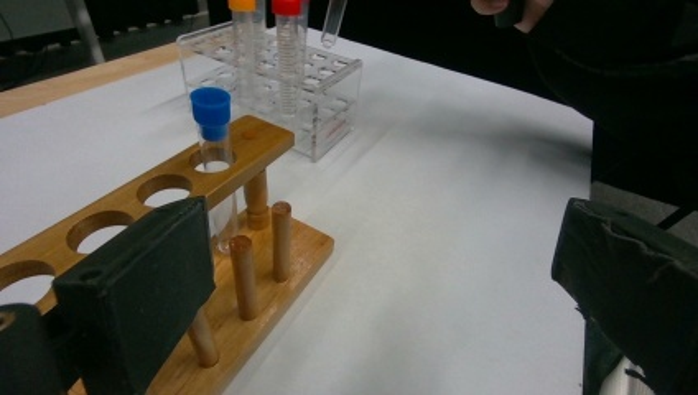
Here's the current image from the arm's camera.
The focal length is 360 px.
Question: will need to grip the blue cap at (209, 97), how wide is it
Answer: roughly 1.4 centimeters

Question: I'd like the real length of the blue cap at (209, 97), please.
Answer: roughly 2.3 centimeters

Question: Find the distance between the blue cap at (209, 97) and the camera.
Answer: roughly 15.5 centimeters

